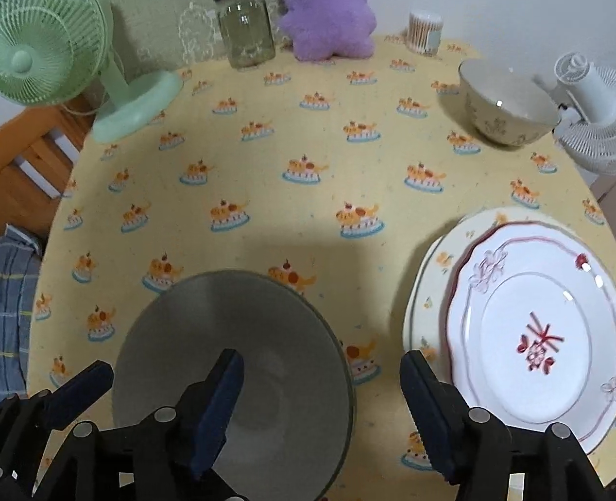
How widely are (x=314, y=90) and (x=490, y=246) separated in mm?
290

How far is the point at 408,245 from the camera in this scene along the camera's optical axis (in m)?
0.23

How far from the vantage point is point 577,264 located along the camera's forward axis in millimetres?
164

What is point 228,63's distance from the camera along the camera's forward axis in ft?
1.37

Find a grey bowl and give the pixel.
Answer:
(250, 385)

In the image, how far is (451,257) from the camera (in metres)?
0.18

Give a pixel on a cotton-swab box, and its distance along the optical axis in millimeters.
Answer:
(425, 31), 355 millimeters

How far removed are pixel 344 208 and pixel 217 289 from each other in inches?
6.06

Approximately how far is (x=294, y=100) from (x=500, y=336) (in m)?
0.33

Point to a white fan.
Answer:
[605, 112]

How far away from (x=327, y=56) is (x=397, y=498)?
51.9 cm

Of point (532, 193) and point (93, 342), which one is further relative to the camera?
point (532, 193)

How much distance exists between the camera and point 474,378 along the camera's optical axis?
0.463ft

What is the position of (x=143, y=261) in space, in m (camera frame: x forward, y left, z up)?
(0.254, 0.156, -0.007)

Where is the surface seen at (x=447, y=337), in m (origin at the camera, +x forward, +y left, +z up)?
(0.151, -0.079, -0.048)

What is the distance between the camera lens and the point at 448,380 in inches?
5.61

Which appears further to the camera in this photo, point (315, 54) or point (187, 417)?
point (315, 54)

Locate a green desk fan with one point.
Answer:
[61,63]

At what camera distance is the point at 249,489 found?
0.10 metres

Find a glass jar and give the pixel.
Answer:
(246, 24)

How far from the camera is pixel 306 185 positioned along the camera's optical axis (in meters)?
0.27

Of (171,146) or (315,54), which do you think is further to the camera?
(315,54)

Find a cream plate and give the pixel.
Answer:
(430, 277)
